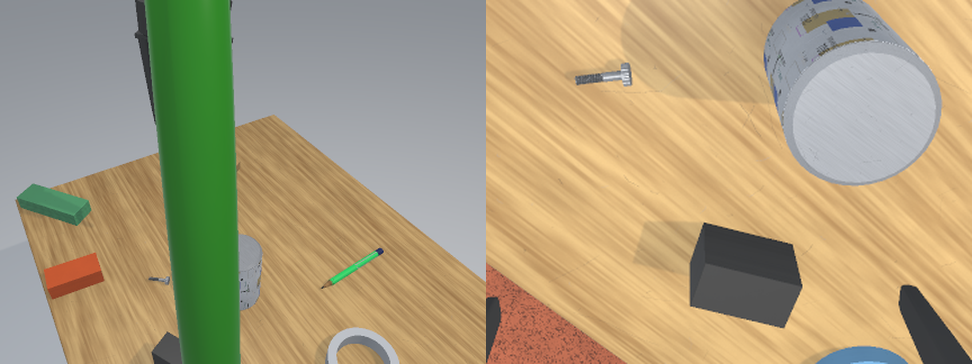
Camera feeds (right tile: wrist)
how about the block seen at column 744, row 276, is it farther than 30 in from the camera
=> no
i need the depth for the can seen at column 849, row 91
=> 32.3 cm
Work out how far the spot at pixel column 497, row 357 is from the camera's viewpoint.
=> 91.0 cm
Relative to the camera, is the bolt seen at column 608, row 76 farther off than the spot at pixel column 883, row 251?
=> no
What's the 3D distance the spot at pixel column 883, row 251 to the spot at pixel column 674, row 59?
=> 20.3 cm
